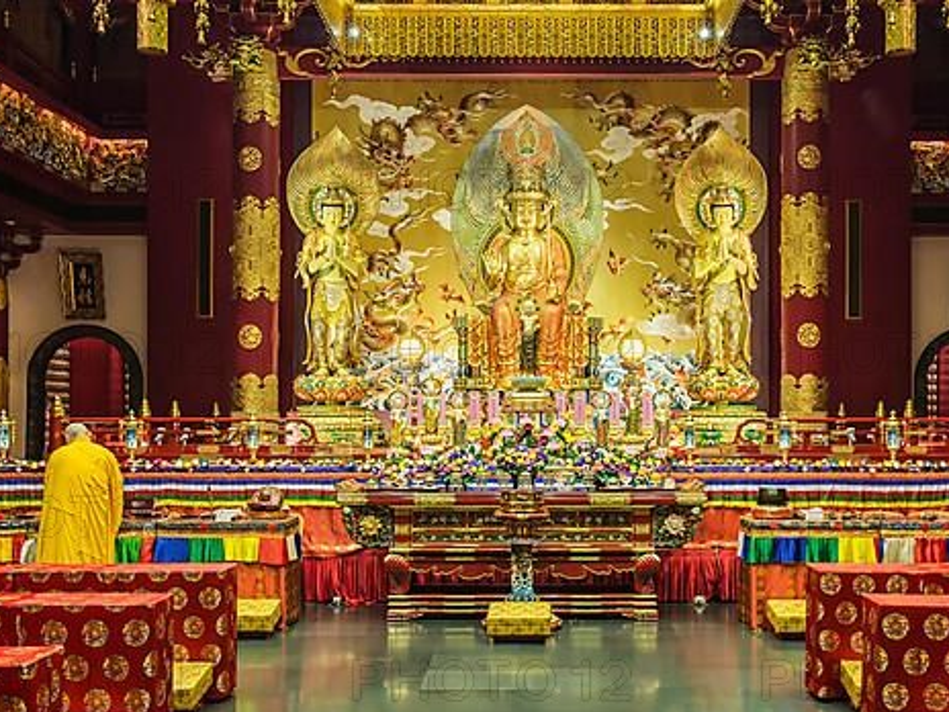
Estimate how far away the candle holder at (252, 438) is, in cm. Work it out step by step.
Edges: (250, 415), (255, 461)
Real size ≈ 31.6 cm
Apparent size = sqrt((255 - 250)^2 + (461 - 415)^2) = 46 px
Focal length ≈ 1440 px
Depth = focal length * real size / apparent size = 1440 * 31.6 / 46 = 989.2 cm
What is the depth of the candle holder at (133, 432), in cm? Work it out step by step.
Edges: (129, 412), (135, 459)
Real size ≈ 32.2 cm
Apparent size = sqrt((135 - 129)^2 + (459 - 412)^2) = 47 px
Depth = focal length * real size / apparent size = 1440 * 32.2 / 47 = 986.6 cm
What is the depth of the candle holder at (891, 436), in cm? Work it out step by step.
Edges: (887, 416), (896, 460)
Real size ≈ 30.3 cm
Apparent size = sqrt((896 - 887)^2 + (460 - 416)^2) = 45 px
Depth = focal length * real size / apparent size = 1440 * 30.3 / 45 = 969.6 cm
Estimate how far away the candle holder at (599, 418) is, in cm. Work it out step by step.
Edges: (600, 390), (602, 446)
Real size ≈ 36.3 cm
Apparent size = sqrt((602 - 600)^2 + (446 - 390)^2) = 56 px
Depth = focal length * real size / apparent size = 1440 * 36.3 / 56 = 933.4 cm
